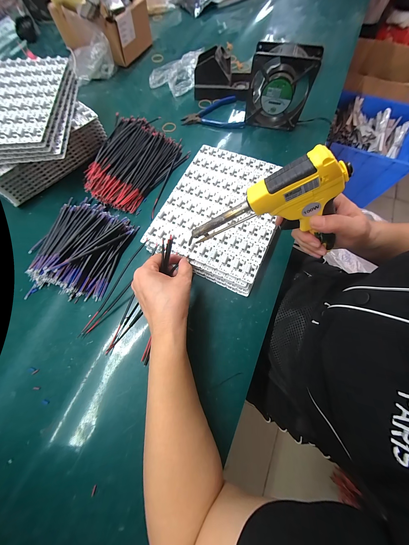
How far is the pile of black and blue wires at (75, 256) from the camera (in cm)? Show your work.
Edges: (75, 203), (26, 298)
Real span ≈ 19.1 cm
Span in pixels = sqrt((75 - 26)^2 + (298 - 203)^2) = 107 px
Focal length ≈ 180 px
Distance from the camera = focal length * real span / span in pixels = 180 * 19.1 / 107 = 32.1 cm
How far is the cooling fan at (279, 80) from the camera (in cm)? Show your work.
Edges: (290, 43), (275, 129)
Real span ≈ 18.3 cm
Span in pixels = sqrt((290 - 275)^2 + (129 - 43)^2) = 87 px
Distance from the camera = focal length * real span / span in pixels = 180 * 18.3 / 87 = 37.9 cm
